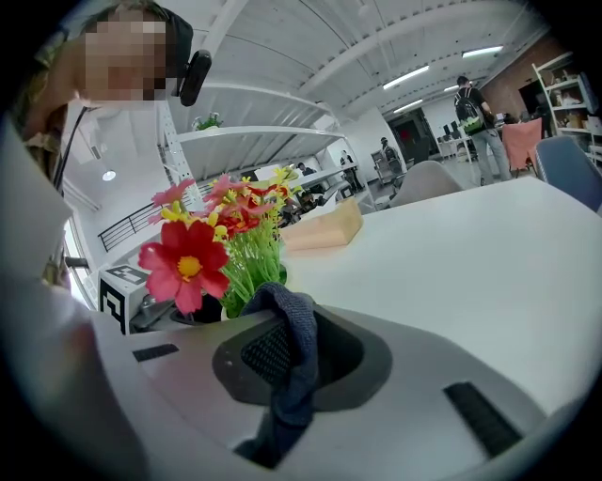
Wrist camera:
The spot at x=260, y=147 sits 1.043 m from the camera.
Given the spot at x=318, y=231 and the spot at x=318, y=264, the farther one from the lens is the spot at x=318, y=231.
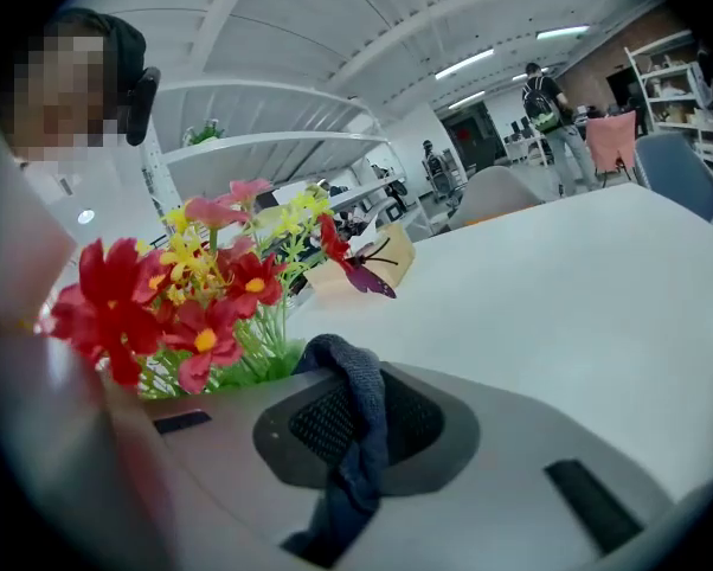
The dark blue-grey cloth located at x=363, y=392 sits 0.084 m from the camera.
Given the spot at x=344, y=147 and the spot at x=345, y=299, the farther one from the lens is the spot at x=344, y=147.
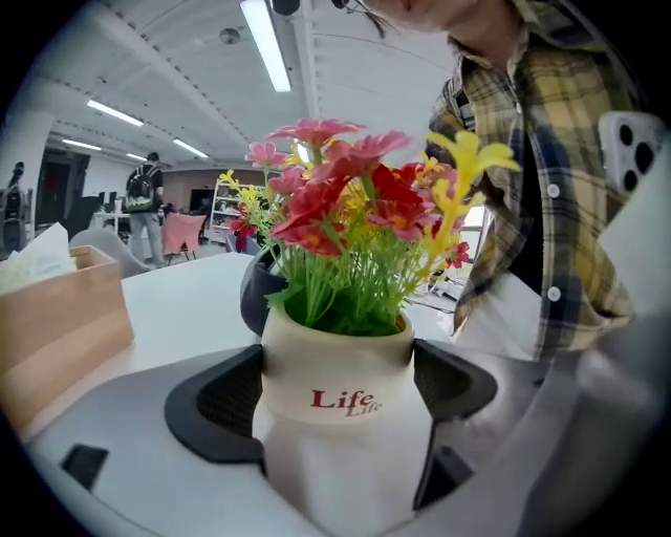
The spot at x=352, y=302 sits 0.108 m from the camera.
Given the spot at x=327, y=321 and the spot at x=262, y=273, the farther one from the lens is the spot at x=262, y=273.
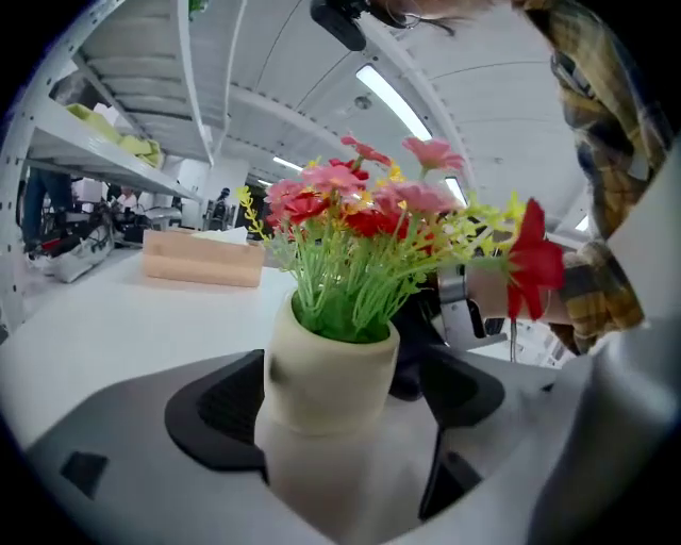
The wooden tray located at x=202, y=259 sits 0.230 m from the camera.
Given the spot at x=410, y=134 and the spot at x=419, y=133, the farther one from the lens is the spot at x=410, y=134.
